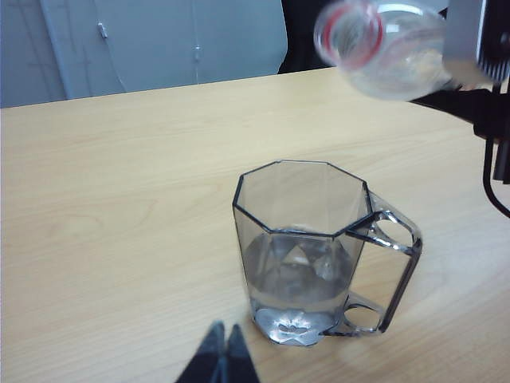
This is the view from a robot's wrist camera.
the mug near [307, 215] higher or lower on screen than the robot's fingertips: higher
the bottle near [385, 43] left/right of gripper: right
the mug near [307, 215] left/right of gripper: right
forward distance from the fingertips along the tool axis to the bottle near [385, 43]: 14 centimeters
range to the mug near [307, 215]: 25 centimeters
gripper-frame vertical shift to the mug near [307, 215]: down by 6 centimeters
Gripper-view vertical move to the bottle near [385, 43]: up
